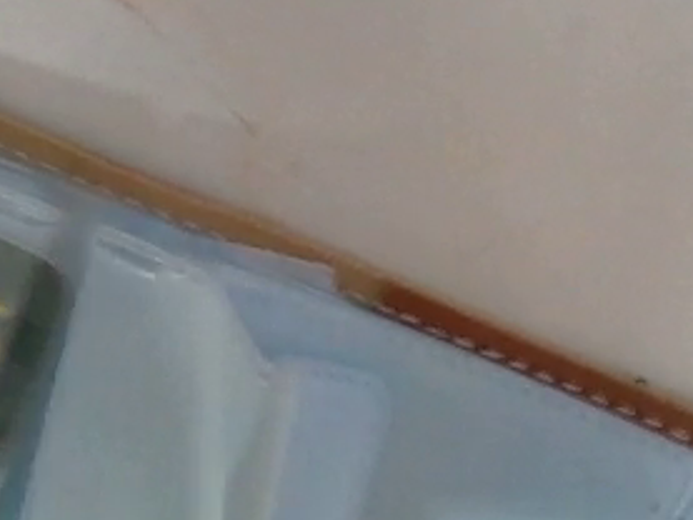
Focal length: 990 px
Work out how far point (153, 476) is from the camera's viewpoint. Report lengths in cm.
around 10.3 centimetres
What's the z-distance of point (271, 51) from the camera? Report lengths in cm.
around 9.7 centimetres
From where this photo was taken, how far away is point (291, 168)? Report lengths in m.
around 0.100 metres
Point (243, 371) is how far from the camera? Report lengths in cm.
around 10.2 centimetres
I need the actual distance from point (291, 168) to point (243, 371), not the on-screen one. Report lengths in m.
around 0.022 metres
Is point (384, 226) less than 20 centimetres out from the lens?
yep
